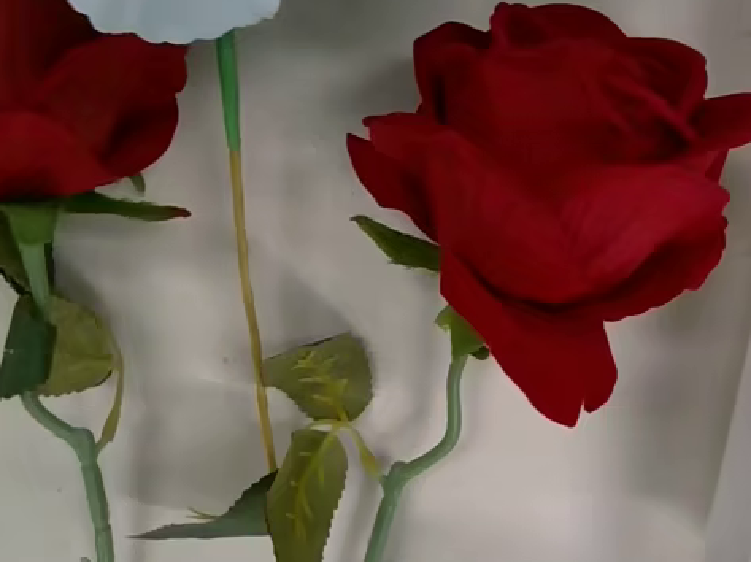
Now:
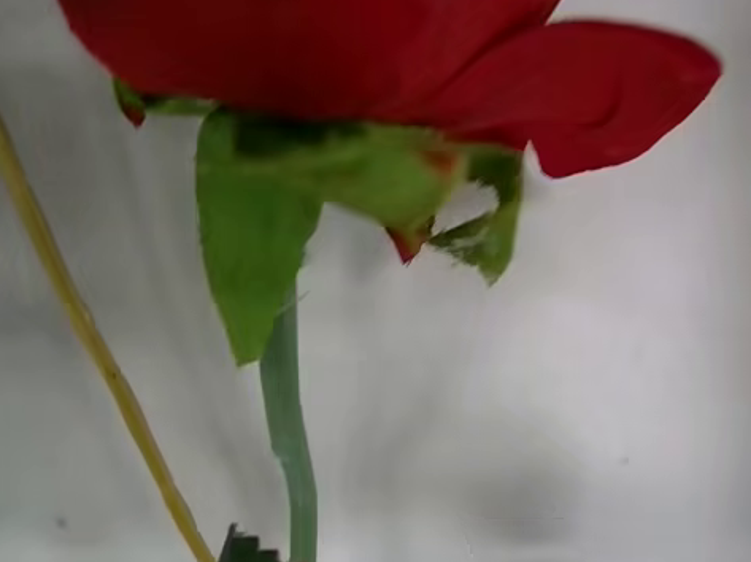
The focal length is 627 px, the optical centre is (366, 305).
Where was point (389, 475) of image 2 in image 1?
[422, 369]
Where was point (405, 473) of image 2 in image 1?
[432, 370]
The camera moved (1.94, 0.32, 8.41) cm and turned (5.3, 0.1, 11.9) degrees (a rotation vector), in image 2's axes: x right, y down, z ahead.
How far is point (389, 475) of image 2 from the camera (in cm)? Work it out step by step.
In image 1: (422, 369)
Lens distortion: small
Corrected for the turn = (422, 369) rotated by (-5.3, -0.1, -11.9) degrees = (440, 415)
Disparity in y = 415 - 475 = -60 px
Pixels from centre = 415 - 305 = 110 px
Depth = (focal length * move down - pixels from centre * move ahead) / disparity = (627 * 0.32 - 110 * 8.41) / (-60) = (200.64 - 925.1) / (-60) = -724.46 / (-60) = 12.1 cm
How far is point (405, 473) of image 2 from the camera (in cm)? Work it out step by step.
In image 1: (432, 370)
Lens distortion: small
Corrected for the turn = (432, 370) rotated by (-5.3, -0.1, -11.9) degrees = (450, 414)
Disparity in y = 414 - 473 = -59 px
Pixels from centre = 414 - 305 = 109 px
Depth = (focal length * move down - pixels from centre * move ahead) / disparity = (627 * 0.32 - 109 * 8.41) / (-59) = (200.64 - 916.69) / (-59) = -716.05 / (-59) = 12.1 cm
